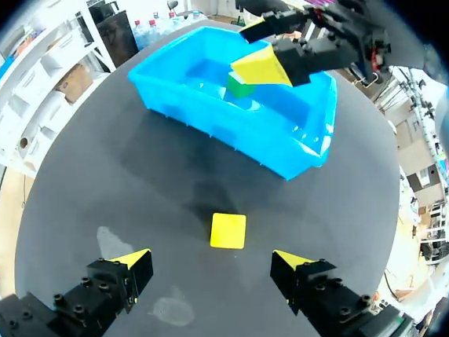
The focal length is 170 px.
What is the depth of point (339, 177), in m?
0.19
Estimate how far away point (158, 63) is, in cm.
15.5
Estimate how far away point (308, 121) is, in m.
0.20
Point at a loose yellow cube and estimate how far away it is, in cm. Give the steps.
Pixel: (228, 231)
Edges: (210, 230), (245, 232)
Span in the image = sqrt((245 - 210)^2 + (232 - 230)^2) = 35 px
Physical span ≈ 3.1 cm
Distance from the camera = focal length * physical span / span in the image = 170 * 3.1 / 35 = 15.1 cm
